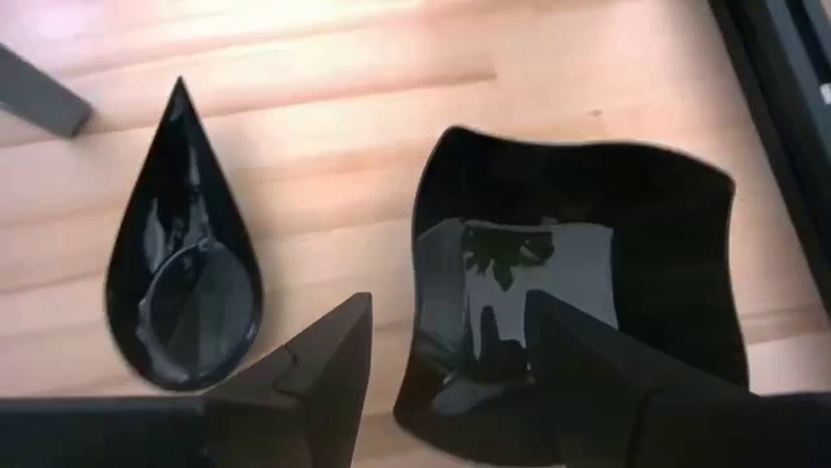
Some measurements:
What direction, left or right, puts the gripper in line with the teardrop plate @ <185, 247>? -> left
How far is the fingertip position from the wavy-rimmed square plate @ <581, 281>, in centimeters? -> 5.4
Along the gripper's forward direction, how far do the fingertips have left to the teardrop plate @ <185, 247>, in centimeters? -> 3.5
